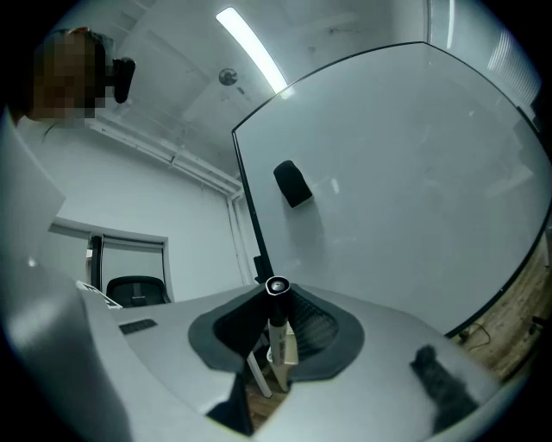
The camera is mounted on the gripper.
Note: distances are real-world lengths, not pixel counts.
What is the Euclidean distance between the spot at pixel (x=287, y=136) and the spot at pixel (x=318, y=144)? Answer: 0.106 m.
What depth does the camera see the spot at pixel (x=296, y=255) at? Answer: 0.271 m.
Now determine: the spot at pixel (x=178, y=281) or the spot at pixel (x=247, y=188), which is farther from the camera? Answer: The spot at pixel (x=178, y=281).
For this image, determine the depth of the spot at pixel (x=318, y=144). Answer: 0.287 m.
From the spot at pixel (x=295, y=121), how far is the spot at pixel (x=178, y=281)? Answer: 1.696 m.
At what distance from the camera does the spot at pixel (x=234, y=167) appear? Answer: 2.771 m.
